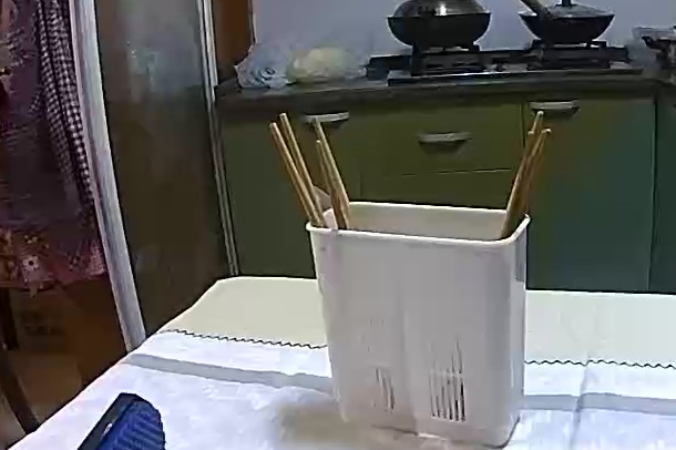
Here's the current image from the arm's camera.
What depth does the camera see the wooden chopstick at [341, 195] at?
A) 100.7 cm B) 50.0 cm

B

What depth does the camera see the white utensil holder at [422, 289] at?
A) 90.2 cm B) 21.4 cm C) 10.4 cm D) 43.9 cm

D

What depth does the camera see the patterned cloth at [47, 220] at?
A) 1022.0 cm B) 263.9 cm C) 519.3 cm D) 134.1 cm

D

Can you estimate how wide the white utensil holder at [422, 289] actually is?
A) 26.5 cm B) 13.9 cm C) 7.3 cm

B

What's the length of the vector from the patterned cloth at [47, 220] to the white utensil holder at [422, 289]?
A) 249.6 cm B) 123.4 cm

B

